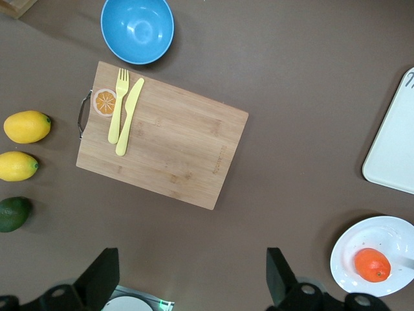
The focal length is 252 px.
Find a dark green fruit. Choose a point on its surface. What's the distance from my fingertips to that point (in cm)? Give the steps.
Where the fingertips would meet: at (193, 253), depth ~ 16.4 cm
Dark green fruit: at (13, 215), depth ~ 54.4 cm
Forward = object depth - fingertip depth = 54.4 - 16.4 = 38.0 cm
Right of the fingertips ~ -41.9 cm
Down from the fingertips ~ 6.1 cm
Straight-line distance = sqrt(forward**2 + right**2 + down**2) = sqrt(38.0**2 + (-41.9)**2 + 6.1**2) = 56.9 cm
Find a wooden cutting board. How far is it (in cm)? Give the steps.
Pixel: (175, 143)
Opposite edges: (89, 113), (230, 163)
Apparent size = sqrt((230 - 89)**2 + (163 - 113)**2) = 150 px
True size ~ 32.2 cm
Distance from the camera = focal length * true size / apparent size = 252 * 32.2 / 150 = 54.1 cm
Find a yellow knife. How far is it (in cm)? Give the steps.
Pixel: (130, 117)
Opposite edges: (118, 155), (138, 80)
Apparent size = sqrt((138 - 118)**2 + (155 - 80)**2) = 78 px
True size ~ 16.6 cm
Distance from the camera = focal length * true size / apparent size = 252 * 16.6 / 78 = 53.6 cm
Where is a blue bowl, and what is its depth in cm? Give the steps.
Pixel: (137, 29)
Opposite edges: (101, 32), (173, 32)
Apparent size = 173 - 101 = 72 px
True size ~ 13.3 cm
Distance from the camera = focal length * true size / apparent size = 252 * 13.3 / 72 = 46.6 cm
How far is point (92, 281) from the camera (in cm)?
11.7
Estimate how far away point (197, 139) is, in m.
0.55
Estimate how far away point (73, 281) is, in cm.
65.0
